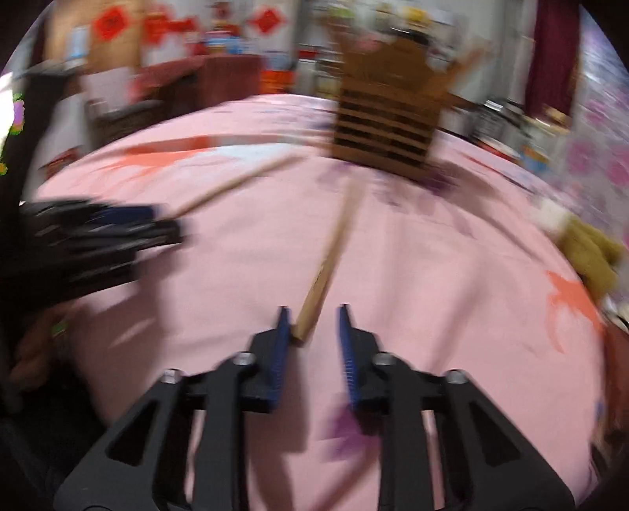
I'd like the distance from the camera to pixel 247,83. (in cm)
165.6 centimeters
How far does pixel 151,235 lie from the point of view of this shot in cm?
12.6 centimeters
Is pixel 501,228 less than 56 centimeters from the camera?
Yep
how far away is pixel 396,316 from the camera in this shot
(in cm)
13.6 centimeters
